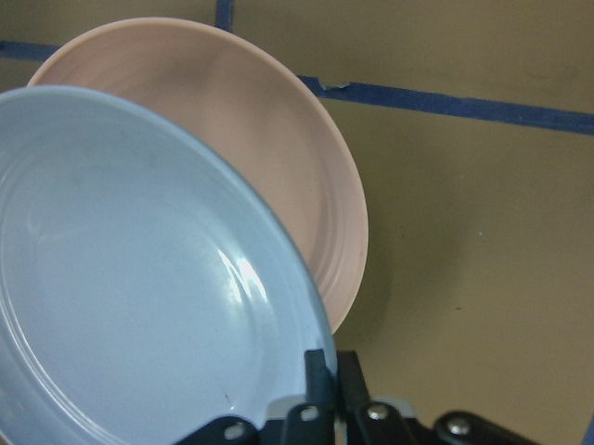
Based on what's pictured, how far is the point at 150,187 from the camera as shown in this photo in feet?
0.50

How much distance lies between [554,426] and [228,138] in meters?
0.25

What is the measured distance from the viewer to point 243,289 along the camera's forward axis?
0.16 metres

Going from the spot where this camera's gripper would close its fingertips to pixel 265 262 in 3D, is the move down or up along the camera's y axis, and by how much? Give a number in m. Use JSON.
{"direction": "up", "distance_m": 0.043}

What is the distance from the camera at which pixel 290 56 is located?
227 millimetres

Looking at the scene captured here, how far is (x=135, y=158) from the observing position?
146 millimetres

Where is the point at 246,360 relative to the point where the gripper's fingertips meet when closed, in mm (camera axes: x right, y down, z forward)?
(-33, -3, 11)

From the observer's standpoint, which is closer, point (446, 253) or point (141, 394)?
point (141, 394)

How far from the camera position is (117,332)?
17.7 cm

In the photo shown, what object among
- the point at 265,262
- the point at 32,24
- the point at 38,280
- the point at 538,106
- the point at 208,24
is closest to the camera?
the point at 265,262

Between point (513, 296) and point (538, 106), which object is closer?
point (538, 106)

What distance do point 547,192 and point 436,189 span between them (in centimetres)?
5.4

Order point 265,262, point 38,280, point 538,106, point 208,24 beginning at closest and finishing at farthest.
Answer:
1. point 265,262
2. point 38,280
3. point 538,106
4. point 208,24

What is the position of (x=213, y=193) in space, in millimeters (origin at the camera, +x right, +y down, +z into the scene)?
(-29, -10, 146)

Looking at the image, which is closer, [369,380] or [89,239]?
[89,239]

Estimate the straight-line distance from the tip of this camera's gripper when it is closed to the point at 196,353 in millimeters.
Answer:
55

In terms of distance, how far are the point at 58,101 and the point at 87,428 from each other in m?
0.14

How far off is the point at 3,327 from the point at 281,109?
0.530 ft

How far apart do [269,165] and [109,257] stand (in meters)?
0.10

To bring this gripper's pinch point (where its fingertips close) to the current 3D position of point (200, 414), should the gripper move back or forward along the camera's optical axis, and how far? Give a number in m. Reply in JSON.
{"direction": "forward", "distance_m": 0.020}

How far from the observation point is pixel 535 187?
0.22 m

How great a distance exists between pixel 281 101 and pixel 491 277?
14.8 cm

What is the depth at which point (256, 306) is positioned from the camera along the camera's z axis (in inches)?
6.46

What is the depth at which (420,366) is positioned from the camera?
26.0 cm

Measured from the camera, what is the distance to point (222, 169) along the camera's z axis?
13.5 centimetres

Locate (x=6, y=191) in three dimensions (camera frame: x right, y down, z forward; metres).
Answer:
(-0.111, -0.012, 0.162)

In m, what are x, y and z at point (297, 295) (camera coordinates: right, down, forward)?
(-0.001, 0.025, 0.151)
